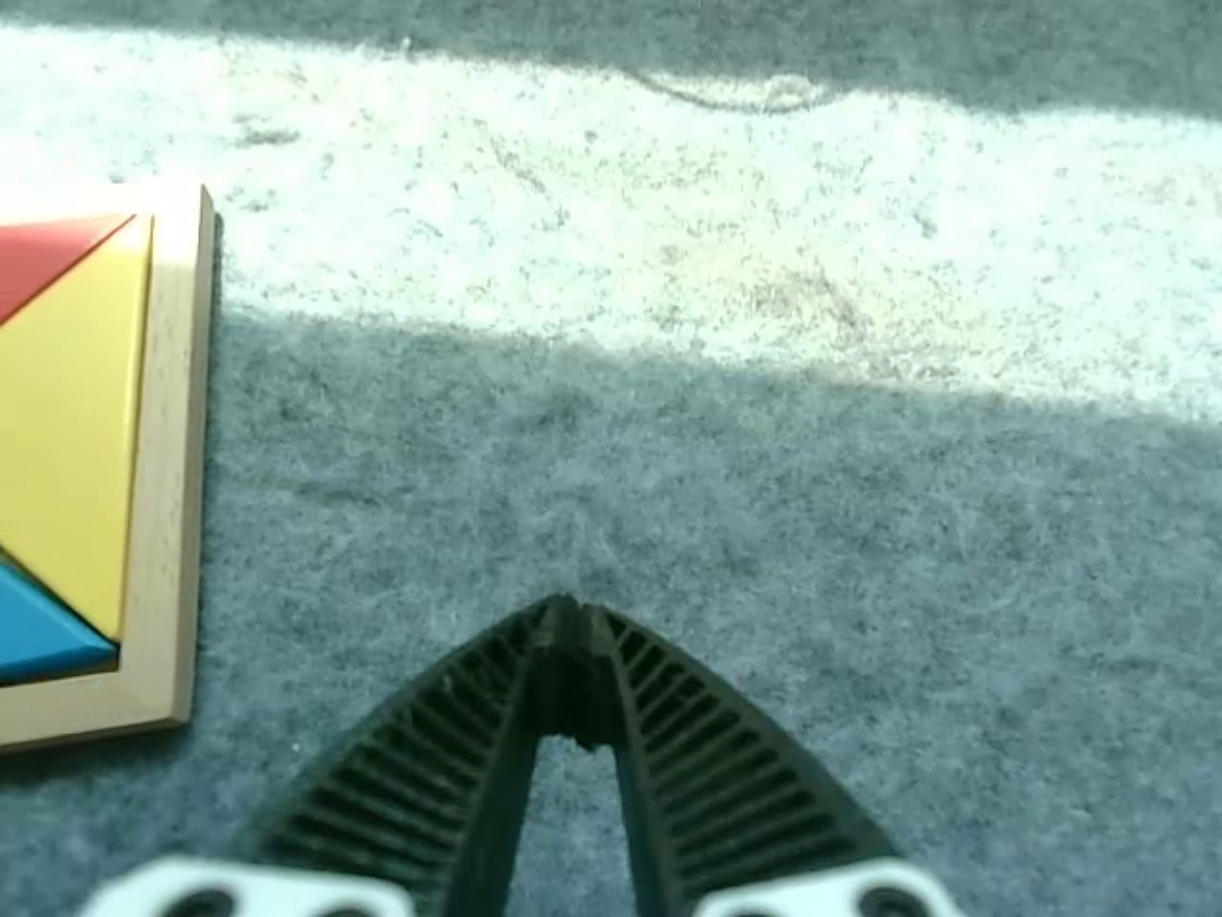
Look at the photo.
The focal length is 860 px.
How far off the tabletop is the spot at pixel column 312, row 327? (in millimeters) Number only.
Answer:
0
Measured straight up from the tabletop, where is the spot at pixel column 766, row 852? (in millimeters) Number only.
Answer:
75
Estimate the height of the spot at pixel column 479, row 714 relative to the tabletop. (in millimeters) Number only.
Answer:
58
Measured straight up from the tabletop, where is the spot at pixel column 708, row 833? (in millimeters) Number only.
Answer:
73
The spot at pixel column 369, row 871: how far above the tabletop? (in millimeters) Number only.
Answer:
76
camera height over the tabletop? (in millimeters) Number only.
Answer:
163
